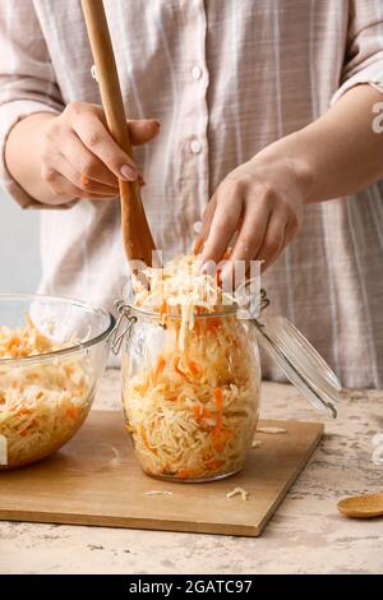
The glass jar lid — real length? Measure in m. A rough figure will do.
about 0.1 m
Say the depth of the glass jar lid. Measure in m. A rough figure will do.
about 1.2 m
